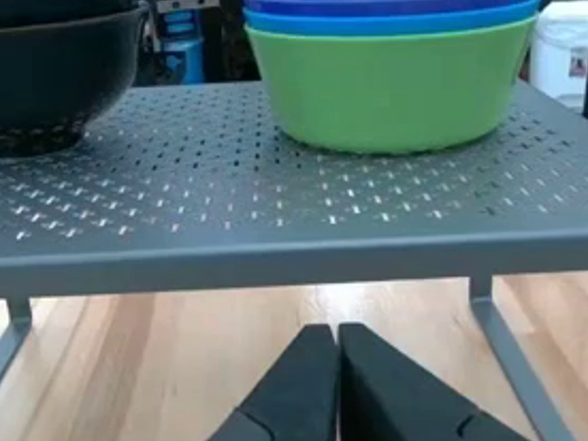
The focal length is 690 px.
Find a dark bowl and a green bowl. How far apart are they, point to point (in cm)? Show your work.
Dark bowl: pixel (3, 86), depth ≈ 24.7 cm
Green bowl: pixel (401, 94), depth ≈ 24.7 cm
Offset across the image ≈ 14.3 cm
Depth offset = 24.7 - 24.7 = 0.0 cm
Total distance = √(offset across the image² + depth offset²) = √(14.3² + 0.0²) = 14.3 cm
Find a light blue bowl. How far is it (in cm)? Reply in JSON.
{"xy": [495, 18], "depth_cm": 23.7}
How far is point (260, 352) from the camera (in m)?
0.421
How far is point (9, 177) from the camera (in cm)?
26.3
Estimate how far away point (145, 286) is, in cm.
19.8
